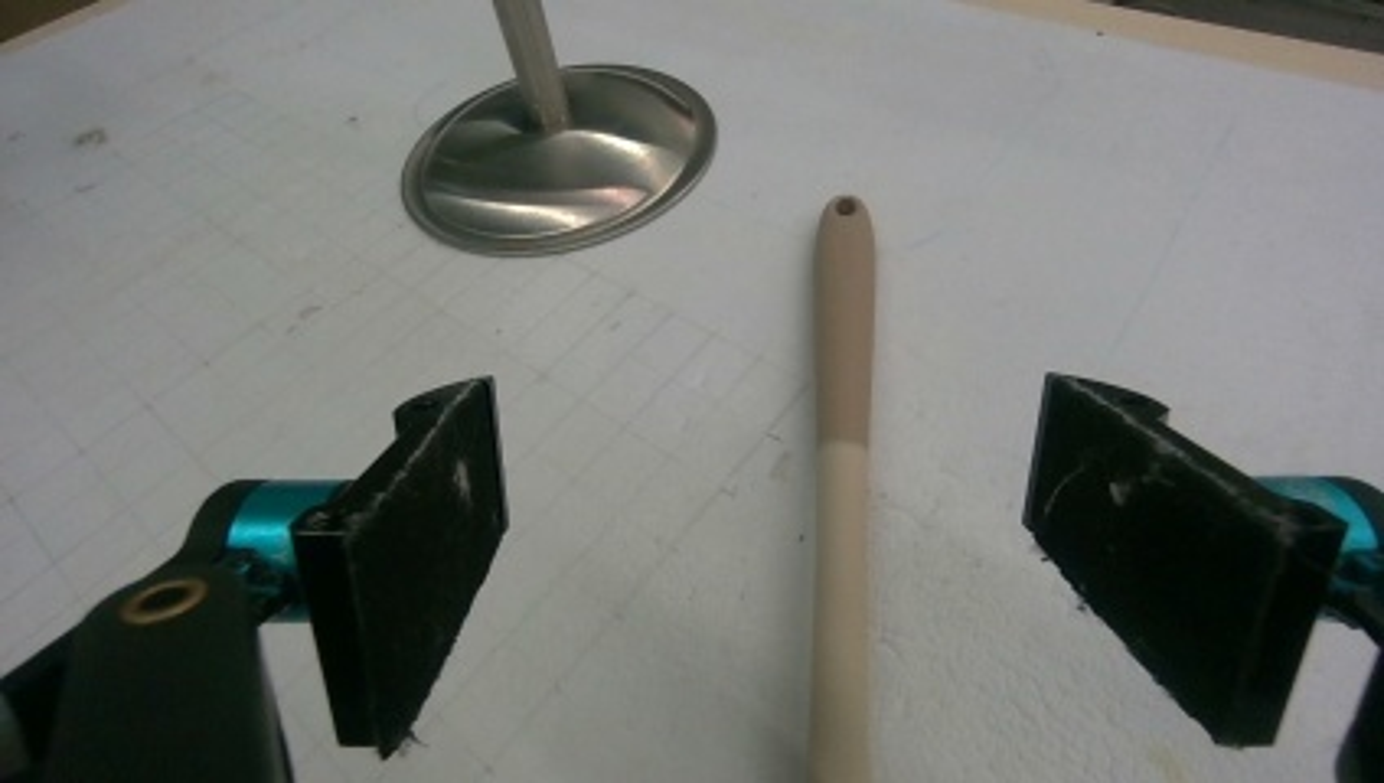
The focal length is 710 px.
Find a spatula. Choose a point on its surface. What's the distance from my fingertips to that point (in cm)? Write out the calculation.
Where the fingertips would meet: at (747, 432), depth ≈ 11.2 cm
Spatula: at (847, 491), depth ≈ 18.8 cm
Forward = object depth - fingertip depth = 18.8 - 11.2 = 7.6 cm
Right of the fingertips ≈ 3.2 cm
Down from the fingertips ≈ 2.0 cm
Distance = √(forward² + right² + down²) = √(7.6² + 3.2² + 2.0²) = 8.5 cm
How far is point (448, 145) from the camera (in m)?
0.336
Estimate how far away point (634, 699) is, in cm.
17.8
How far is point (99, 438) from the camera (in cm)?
25.2
